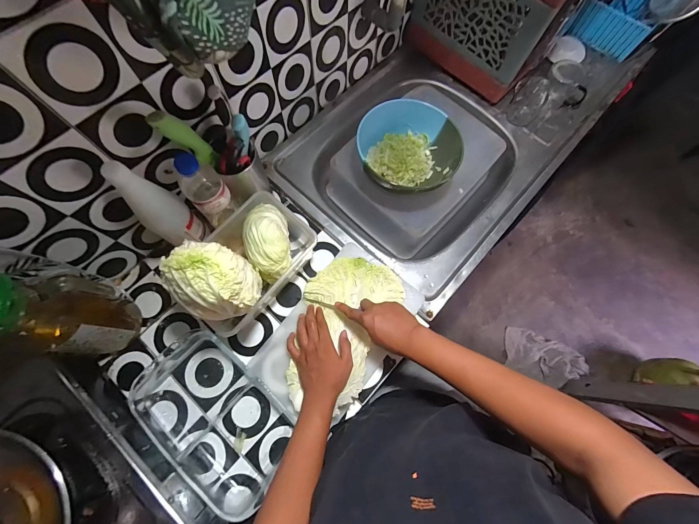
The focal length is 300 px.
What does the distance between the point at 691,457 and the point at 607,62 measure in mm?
1135

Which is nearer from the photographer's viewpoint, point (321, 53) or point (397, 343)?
point (397, 343)

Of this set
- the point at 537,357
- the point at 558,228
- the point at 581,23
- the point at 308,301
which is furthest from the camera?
the point at 558,228

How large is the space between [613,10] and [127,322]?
1.265m

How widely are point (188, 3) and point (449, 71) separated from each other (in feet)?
2.312

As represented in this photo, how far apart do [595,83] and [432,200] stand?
1.899 ft

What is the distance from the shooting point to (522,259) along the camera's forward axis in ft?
4.870

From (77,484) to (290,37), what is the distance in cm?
74.0

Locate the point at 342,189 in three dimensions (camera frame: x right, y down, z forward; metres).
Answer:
(-0.016, -0.168, 0.702)

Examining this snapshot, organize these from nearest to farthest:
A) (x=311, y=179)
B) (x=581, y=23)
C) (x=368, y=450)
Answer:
(x=368, y=450)
(x=311, y=179)
(x=581, y=23)

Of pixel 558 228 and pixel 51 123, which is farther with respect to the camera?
pixel 558 228

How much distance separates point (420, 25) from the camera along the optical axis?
2.365 ft

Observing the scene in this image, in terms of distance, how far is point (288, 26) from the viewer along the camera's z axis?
50.6cm

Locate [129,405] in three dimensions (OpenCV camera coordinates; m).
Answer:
(-0.359, 0.235, 0.499)

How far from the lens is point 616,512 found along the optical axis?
0.856 feet

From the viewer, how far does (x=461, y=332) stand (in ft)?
4.595

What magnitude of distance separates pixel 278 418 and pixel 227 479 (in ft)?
0.389

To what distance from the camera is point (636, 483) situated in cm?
26.1

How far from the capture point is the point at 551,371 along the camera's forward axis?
1.299 meters

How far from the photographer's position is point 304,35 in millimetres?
546

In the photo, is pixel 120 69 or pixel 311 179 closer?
pixel 120 69

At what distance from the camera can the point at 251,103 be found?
1.841 ft

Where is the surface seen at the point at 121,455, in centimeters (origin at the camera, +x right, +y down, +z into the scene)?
(-31.9, 27.0, 42.6)
